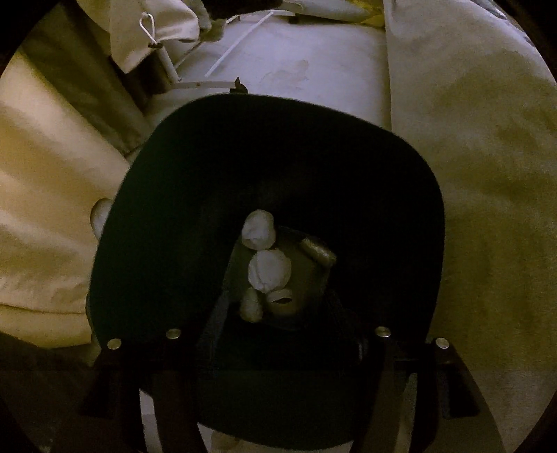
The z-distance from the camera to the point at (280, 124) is 15.4cm.
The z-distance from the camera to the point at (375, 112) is 45.7cm.
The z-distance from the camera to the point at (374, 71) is 50.3cm.
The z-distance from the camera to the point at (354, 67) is 51.2cm.
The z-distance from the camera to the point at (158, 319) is 17.8cm.
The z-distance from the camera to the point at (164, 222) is 18.0cm.
